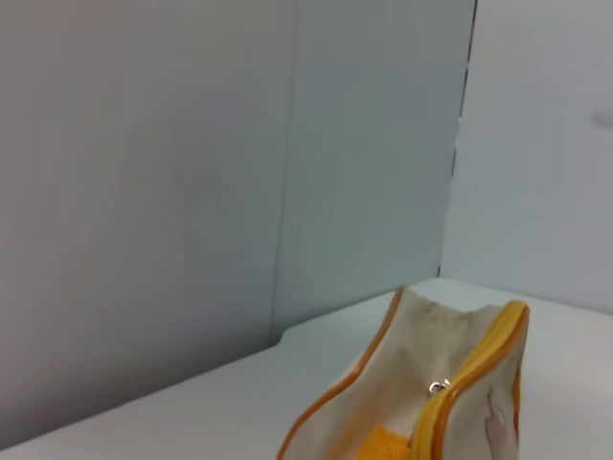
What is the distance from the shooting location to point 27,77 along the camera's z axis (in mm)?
380

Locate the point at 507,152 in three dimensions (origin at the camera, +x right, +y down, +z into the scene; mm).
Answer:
(294, -113, 834)

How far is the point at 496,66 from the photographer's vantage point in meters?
0.837

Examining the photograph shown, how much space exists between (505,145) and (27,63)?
0.654m

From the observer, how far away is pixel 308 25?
1.912ft

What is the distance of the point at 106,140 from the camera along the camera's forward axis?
16.93 inches

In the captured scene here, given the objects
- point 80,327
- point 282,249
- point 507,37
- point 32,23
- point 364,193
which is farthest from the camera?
point 507,37

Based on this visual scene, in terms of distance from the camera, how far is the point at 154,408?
435 mm

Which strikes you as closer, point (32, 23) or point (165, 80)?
point (32, 23)

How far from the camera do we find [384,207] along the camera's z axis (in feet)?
2.468

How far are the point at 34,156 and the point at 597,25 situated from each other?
0.704m

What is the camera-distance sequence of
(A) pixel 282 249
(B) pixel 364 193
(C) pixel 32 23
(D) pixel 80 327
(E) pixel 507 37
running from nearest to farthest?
1. (C) pixel 32 23
2. (D) pixel 80 327
3. (A) pixel 282 249
4. (B) pixel 364 193
5. (E) pixel 507 37

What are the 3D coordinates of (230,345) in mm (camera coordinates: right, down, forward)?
(-68, 110, 566)

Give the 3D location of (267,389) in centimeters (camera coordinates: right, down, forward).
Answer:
(-2.7, 12.9, 47.9)

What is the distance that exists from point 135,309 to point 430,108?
0.509m

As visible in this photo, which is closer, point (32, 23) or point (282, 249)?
point (32, 23)

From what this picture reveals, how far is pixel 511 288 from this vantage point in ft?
2.742

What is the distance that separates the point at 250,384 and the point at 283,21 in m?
0.334

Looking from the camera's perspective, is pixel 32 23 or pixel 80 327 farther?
pixel 80 327

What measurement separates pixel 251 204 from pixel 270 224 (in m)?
0.037

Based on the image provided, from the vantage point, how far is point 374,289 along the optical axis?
2.511 feet

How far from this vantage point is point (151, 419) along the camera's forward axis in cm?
42.0

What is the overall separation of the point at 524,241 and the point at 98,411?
2.007 feet
